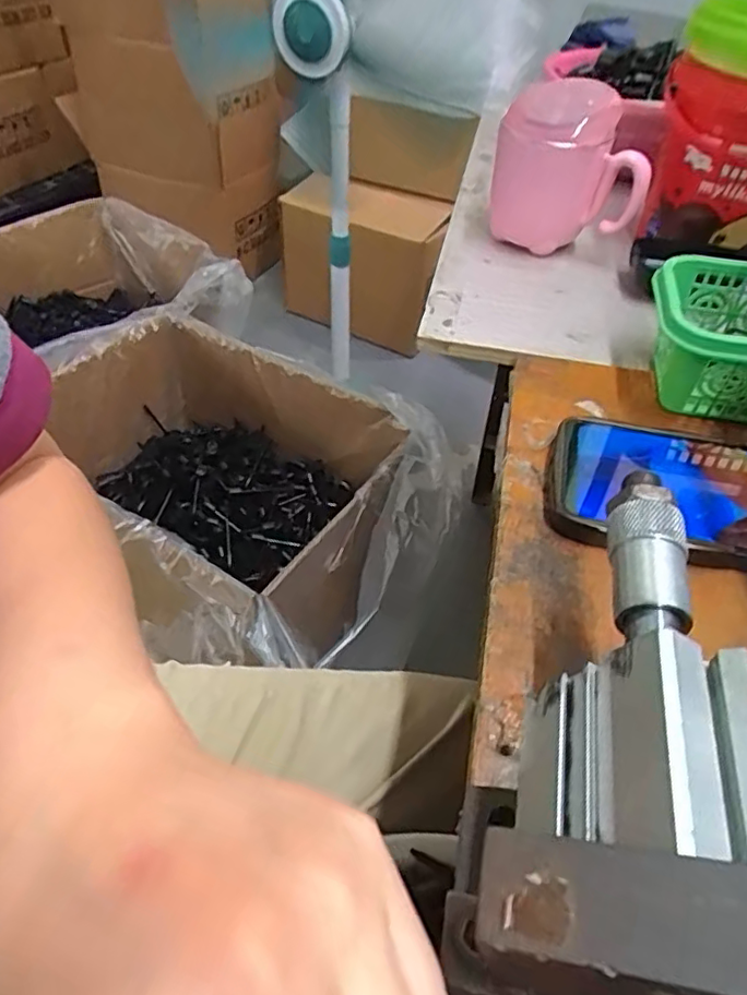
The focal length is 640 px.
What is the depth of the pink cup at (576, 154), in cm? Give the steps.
Endpoints: (558, 51), (558, 250)
Real size ≈ 14.7 cm
Size in the image = 250 - 51 = 199 px
Depth = focal length * real size / size in the image = 640 * 14.7 / 199 = 47.3 cm
